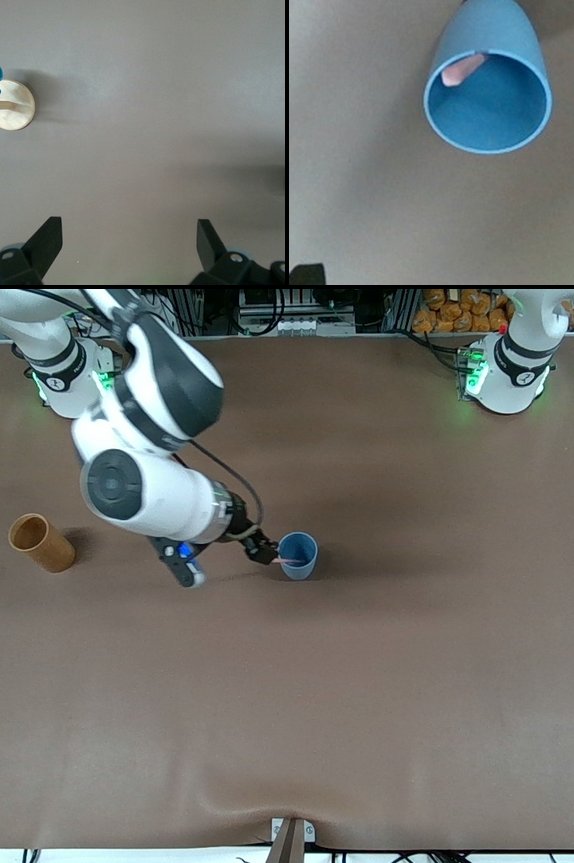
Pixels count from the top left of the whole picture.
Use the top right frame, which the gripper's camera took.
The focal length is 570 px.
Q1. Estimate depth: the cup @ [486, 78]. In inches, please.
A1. 16.1 inches.

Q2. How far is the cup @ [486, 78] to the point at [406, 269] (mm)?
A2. 276 millimetres.

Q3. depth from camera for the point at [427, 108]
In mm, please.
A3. 343 millimetres.

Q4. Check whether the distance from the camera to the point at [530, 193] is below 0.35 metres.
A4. Nope.

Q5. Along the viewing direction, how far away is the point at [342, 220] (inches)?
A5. 22.6 inches.

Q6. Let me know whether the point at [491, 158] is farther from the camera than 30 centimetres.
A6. Yep.

